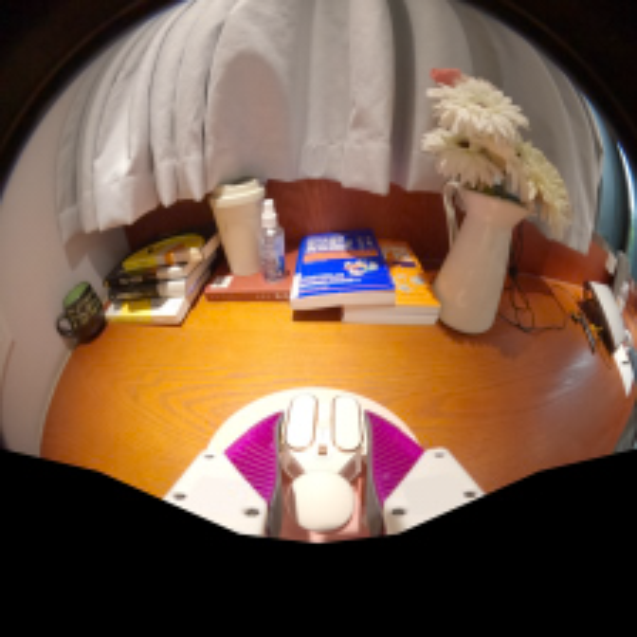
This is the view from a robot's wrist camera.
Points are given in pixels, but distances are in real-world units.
Operator: Give an estimate of the distance between the point at (359, 183) and the point at (248, 396). Answer in a sentence.
Robot: I get 11.9 inches.
Operator: How far is the point at (240, 322) away from the point at (405, 137)? Tell me briefly.
Robot: Straight line: 15.3 inches.
Operator: What depth would a depth sensor at the camera report for the point at (240, 322)? Tell me briefly.
Robot: 14.7 inches, roughly.
